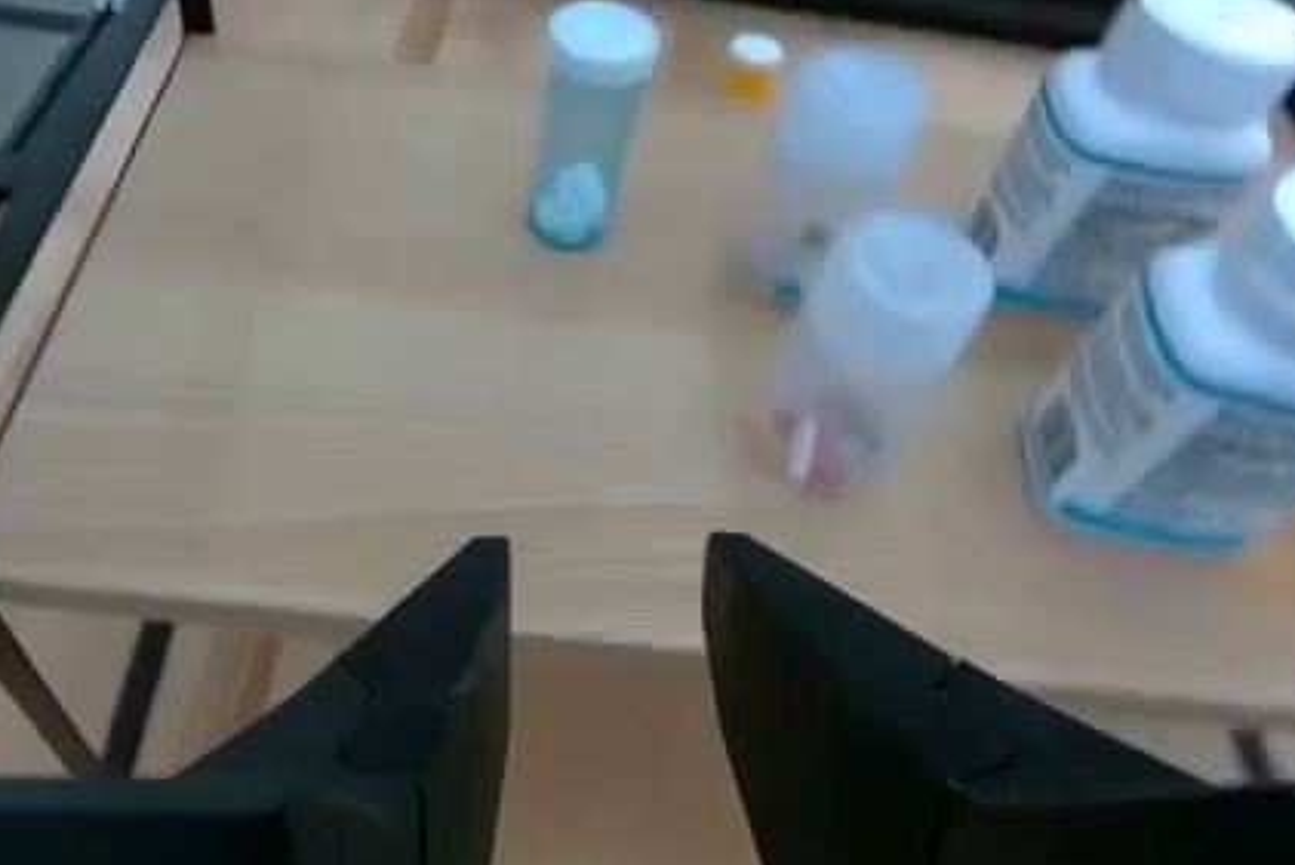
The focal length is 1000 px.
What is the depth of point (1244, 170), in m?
0.23
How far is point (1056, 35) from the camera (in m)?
0.63
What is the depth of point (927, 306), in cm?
18.9
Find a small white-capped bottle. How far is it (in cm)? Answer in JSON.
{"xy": [1247, 377], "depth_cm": 18.6}
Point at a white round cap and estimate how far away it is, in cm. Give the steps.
Location: (604, 38)
Edge pixels: (549, 43), (659, 43)
Size in pixels = 659 - 549 = 110 px
Real size ≈ 2.7 cm
Depth = focal length * real size / size in pixels = 1000 * 2.7 / 110 = 24.5 cm
